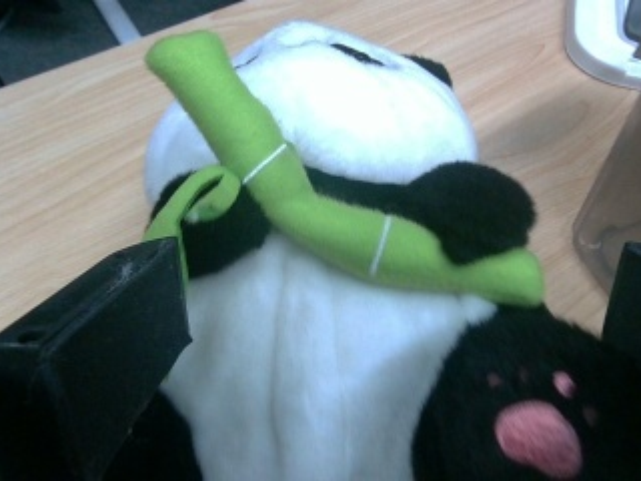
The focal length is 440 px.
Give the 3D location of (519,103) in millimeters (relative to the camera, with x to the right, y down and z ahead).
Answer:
(135, -93, 284)

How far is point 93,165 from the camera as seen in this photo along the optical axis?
0.280 m

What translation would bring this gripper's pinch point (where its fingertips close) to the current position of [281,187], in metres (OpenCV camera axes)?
(-0.029, -0.021, 0.004)

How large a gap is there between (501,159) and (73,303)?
0.251 metres

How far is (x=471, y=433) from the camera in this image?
7.8 cm

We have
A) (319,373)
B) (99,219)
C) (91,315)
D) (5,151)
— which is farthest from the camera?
(5,151)

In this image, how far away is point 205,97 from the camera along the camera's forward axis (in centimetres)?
11.4

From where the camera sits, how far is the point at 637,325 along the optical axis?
2.91 inches

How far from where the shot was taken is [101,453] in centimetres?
6.4

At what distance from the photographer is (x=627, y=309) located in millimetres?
76

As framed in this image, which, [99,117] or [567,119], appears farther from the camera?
[99,117]

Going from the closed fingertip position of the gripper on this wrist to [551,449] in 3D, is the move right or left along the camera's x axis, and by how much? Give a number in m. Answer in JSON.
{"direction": "right", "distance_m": 0.020}

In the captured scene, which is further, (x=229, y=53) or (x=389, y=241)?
(x=229, y=53)

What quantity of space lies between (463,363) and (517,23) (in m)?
0.339

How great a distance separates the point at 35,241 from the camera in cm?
25.2

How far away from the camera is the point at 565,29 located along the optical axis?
321 mm

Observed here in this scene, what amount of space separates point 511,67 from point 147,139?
0.847 feet

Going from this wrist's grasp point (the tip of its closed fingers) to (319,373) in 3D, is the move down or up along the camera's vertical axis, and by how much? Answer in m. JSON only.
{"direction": "down", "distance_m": 0.026}

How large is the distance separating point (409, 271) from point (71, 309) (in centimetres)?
7.2

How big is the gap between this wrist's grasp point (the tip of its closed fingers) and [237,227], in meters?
0.044

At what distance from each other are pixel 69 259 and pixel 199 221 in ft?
0.531

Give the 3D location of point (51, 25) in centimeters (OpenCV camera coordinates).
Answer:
(-87.3, -70.2, 146.9)

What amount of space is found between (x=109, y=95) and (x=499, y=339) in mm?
318

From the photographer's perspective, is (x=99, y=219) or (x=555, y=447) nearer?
(x=555, y=447)

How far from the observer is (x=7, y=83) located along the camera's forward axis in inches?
52.14

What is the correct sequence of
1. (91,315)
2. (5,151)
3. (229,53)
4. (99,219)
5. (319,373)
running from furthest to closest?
(229,53), (5,151), (99,219), (319,373), (91,315)

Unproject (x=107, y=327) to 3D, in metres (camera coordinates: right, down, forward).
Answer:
(-0.031, 0.013, 0.065)
